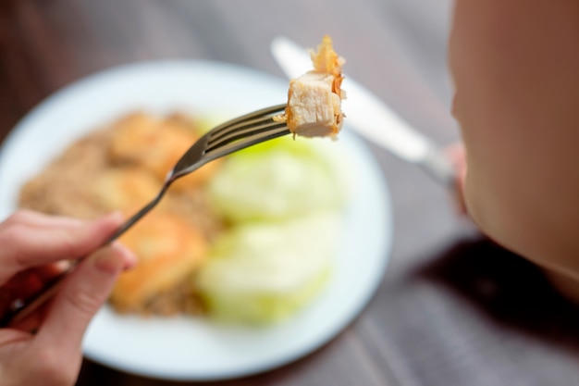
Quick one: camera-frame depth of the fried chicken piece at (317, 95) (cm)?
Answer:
Around 34.1 cm
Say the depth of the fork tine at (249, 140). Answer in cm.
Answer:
Around 36.5 cm
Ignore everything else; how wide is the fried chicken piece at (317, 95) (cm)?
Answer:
Around 2.0 cm
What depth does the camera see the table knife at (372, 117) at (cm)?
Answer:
Around 62.1 cm
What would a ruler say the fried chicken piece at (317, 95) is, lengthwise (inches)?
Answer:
Around 1.5 in
